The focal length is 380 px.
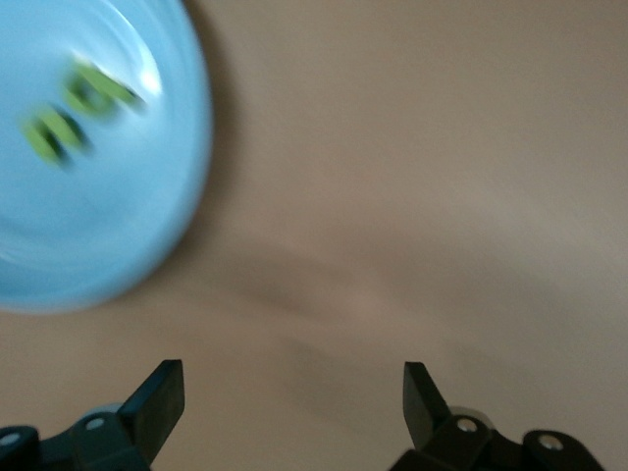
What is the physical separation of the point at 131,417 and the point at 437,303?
158 millimetres

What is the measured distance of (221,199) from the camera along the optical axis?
0.205m

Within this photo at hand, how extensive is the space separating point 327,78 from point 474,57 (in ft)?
0.241

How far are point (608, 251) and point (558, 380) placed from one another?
78mm

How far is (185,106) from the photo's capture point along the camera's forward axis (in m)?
0.182

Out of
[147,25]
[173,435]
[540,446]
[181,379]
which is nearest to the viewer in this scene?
[540,446]

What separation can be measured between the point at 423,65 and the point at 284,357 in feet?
0.574

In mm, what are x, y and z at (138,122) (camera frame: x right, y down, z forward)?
(-90, -59, 191)

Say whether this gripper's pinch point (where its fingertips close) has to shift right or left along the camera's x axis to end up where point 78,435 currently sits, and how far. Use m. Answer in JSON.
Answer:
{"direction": "left", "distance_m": 0.053}

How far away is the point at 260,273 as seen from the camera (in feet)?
0.696

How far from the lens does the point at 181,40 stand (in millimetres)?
172

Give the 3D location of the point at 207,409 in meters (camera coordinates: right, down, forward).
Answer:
(-0.067, 0.103, 0.230)

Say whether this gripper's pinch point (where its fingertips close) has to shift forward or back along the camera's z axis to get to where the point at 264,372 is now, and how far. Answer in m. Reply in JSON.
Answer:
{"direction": "forward", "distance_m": 0.060}

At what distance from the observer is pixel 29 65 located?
7.50 inches

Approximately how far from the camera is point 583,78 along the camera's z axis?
18.7cm

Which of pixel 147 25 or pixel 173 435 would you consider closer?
pixel 147 25

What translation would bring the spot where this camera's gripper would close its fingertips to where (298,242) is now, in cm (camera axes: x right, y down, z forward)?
(0.0, -6.1, 4.4)

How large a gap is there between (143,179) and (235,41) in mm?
84

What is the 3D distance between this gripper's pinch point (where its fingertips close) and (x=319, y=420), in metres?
0.081

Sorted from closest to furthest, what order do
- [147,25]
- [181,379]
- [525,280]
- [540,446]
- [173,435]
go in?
[540,446] → [181,379] → [147,25] → [525,280] → [173,435]

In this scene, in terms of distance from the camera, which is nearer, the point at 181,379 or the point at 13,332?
the point at 181,379

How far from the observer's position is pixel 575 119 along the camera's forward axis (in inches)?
7.50

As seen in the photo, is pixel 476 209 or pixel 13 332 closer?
pixel 476 209

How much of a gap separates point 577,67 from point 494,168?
0.201 feet

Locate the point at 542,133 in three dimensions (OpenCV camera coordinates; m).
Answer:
(0.115, -0.054, 0.193)

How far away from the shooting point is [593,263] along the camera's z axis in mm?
204

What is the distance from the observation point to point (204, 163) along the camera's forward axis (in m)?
0.202
